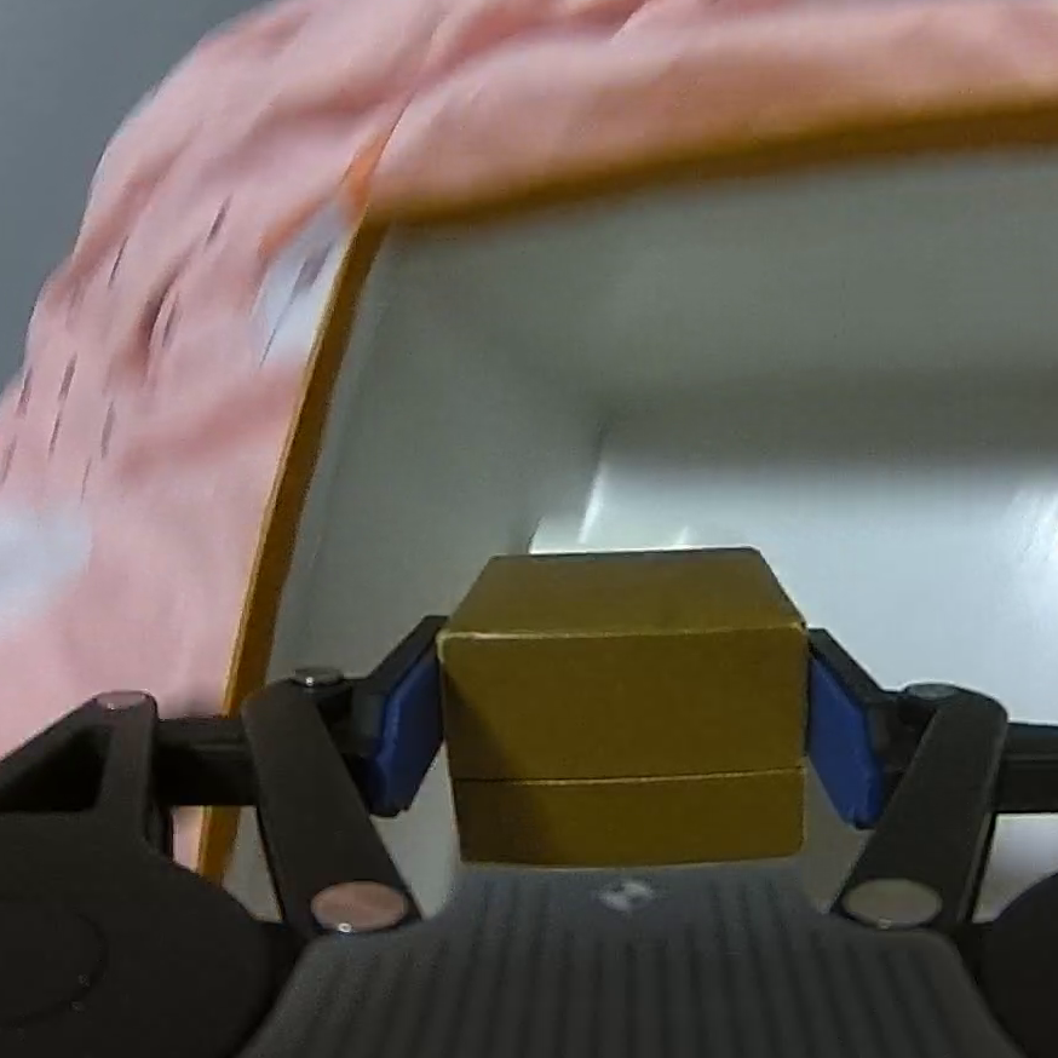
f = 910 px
> Hey, how wide's the small brown box at [580, 665]?
About 51 mm
